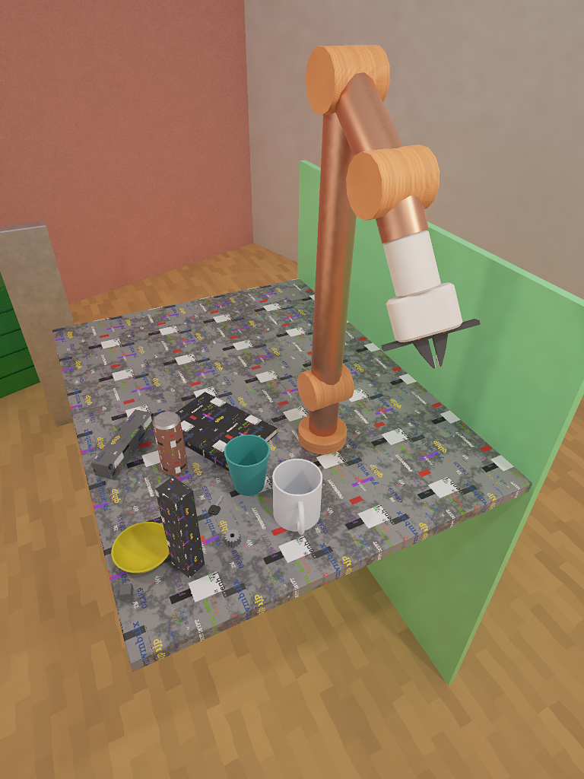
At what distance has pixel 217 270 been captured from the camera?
4012 mm

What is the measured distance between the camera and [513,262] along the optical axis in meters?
2.834

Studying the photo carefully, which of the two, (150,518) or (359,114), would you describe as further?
(150,518)

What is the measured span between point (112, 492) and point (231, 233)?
3.570m

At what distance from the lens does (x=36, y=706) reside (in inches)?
60.77

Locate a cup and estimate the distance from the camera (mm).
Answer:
[247,455], 1036 mm

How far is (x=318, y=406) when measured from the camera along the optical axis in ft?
3.364

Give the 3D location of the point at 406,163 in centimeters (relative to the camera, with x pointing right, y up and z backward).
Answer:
(14.0, 27.6, -62.5)

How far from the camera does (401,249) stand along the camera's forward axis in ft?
2.152

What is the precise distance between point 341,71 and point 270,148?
136.45 inches

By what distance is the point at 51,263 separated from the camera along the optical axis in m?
2.105

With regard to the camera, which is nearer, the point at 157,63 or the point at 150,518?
the point at 150,518

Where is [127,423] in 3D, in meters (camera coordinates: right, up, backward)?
(-0.362, -0.074, -1.125)

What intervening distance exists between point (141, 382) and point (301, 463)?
55.7 cm

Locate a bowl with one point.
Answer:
[141, 548]

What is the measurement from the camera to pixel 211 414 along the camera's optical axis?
1183 millimetres

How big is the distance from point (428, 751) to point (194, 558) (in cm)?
111.4

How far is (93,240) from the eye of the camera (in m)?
3.467

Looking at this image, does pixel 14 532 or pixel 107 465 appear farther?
pixel 14 532
